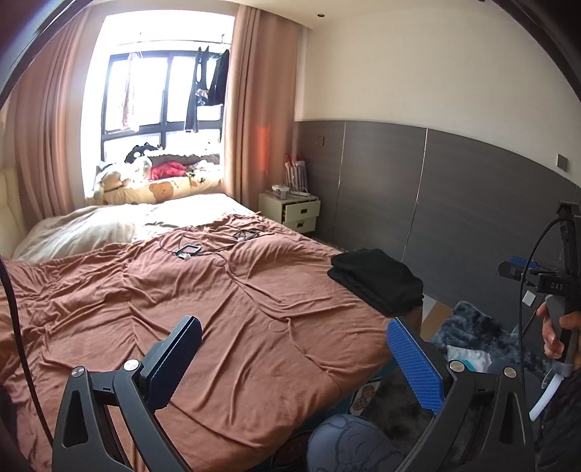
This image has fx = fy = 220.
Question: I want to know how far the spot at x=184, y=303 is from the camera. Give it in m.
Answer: 0.60 m

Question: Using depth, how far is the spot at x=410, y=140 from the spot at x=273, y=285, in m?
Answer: 1.28 m

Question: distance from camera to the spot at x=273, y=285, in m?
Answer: 0.72 m

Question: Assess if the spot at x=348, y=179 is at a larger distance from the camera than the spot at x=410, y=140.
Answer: yep

